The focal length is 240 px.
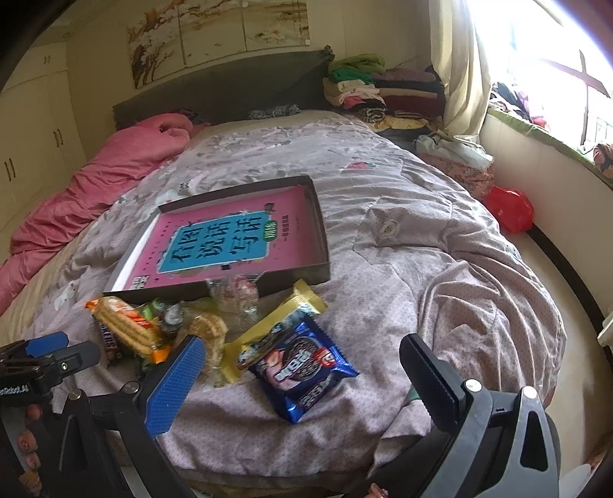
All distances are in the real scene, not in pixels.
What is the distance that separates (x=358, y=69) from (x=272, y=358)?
193.9cm

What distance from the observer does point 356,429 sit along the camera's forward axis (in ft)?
0.470

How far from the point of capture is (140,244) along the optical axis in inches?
12.89

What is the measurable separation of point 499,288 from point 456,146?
1.279 m

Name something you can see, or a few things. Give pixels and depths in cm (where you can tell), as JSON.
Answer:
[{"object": "yellow wrapper", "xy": [276, 322], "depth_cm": 20.1}, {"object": "blue cookie packet", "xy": [303, 368], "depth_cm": 16.6}, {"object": "pink blanket", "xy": [96, 180]}]

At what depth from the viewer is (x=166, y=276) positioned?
281 millimetres

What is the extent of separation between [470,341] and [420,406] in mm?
84

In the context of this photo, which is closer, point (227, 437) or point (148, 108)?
point (227, 437)

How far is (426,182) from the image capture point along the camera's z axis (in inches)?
15.39

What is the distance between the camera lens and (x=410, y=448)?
124 millimetres

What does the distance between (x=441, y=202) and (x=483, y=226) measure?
3.18 inches

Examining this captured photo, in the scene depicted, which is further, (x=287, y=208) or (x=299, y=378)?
(x=287, y=208)

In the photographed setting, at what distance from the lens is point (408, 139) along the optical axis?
1.377 meters

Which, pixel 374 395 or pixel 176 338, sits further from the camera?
pixel 176 338

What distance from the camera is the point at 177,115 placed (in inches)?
41.21

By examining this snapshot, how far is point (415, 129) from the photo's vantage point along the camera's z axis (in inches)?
53.38

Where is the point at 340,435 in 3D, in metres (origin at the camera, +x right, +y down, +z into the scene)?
(0.027, 0.125, 0.142)

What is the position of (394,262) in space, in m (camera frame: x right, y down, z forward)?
(0.107, -0.006, 0.263)
